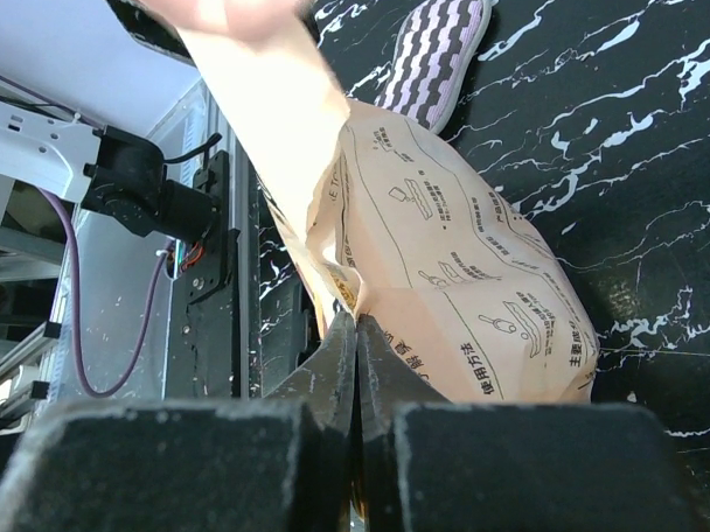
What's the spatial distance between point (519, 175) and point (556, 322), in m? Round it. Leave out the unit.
0.17

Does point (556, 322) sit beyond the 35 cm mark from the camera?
No.

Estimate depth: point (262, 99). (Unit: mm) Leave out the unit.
154

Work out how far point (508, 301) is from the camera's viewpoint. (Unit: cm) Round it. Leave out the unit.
17

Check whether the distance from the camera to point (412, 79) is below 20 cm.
No.

